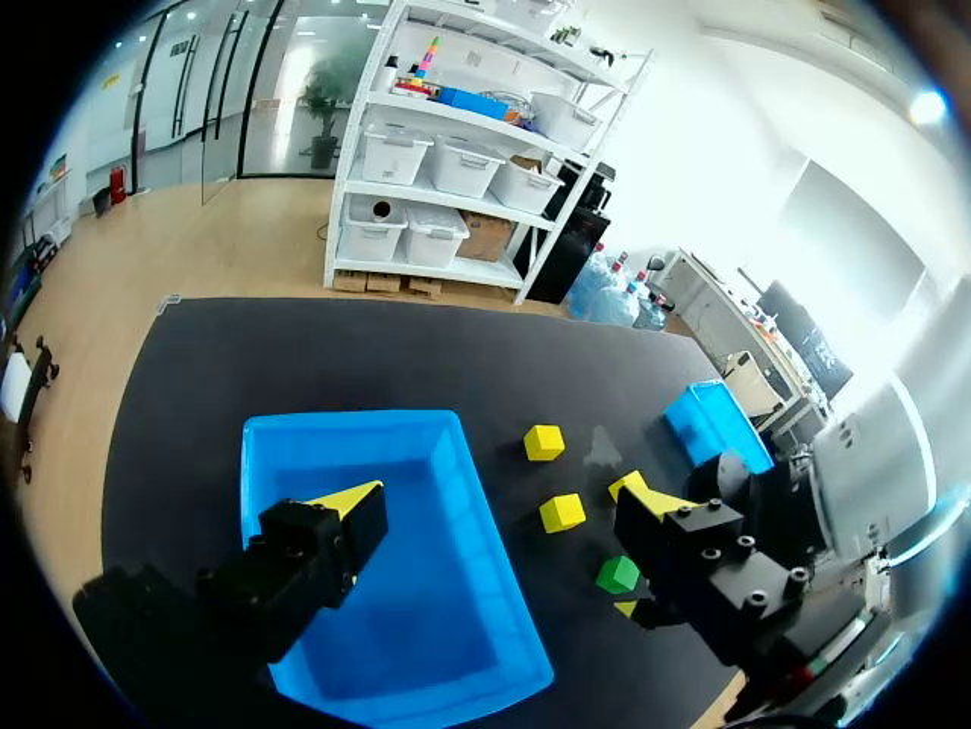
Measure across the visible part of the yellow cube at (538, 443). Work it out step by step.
Physical span ≈ 4.1 cm
Edges: (525, 443), (563, 443)
Apparent span = 563 - 525 = 38 px
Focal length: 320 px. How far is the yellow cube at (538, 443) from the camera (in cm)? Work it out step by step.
Distance from the camera = focal length * physical span / apparent span = 320 * 4.1 / 38 = 34.5 cm
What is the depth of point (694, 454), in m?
0.443
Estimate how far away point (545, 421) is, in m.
0.385
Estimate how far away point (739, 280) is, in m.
2.800
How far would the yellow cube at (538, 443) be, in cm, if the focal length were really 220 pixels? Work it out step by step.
Distance from the camera = focal length * physical span / apparent span = 220 * 4.1 / 38 = 23.7 cm
